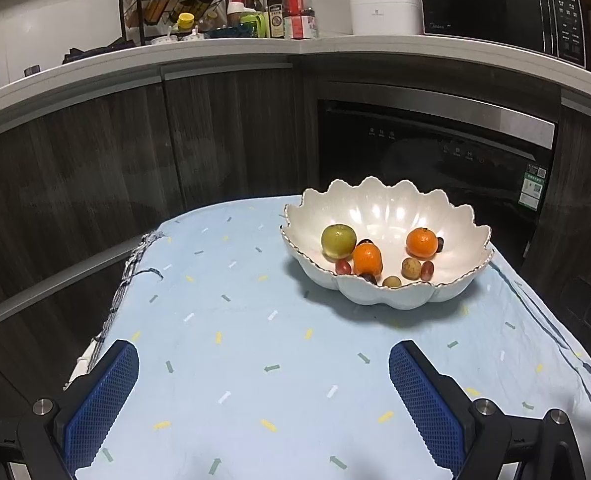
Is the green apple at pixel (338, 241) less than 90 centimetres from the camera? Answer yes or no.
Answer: yes
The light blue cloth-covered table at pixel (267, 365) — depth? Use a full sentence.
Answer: In this image, the depth of the light blue cloth-covered table at pixel (267, 365) is roughly 27.4 centimetres.
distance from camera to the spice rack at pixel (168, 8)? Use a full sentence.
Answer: The image puts the spice rack at pixel (168, 8) at a depth of 74.6 centimetres.
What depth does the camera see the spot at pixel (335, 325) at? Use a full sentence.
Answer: From the lens, the spot at pixel (335, 325) is about 31.9 centimetres away.
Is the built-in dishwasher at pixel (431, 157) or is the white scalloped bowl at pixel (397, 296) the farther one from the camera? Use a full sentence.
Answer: Between the built-in dishwasher at pixel (431, 157) and the white scalloped bowl at pixel (397, 296), the greater distance from the camera belongs to the built-in dishwasher.
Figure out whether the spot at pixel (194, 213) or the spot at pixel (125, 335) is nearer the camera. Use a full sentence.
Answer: In this photo, of the spot at pixel (125, 335) and the spot at pixel (194, 213), the one closer to the camera is the spot at pixel (125, 335).
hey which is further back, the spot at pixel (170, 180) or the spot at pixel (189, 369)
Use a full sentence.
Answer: Comparing the spot at pixel (170, 180) with the spot at pixel (189, 369), the object at greater depth is the spot at pixel (170, 180).
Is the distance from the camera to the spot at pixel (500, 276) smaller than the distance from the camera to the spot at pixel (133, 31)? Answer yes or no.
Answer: yes
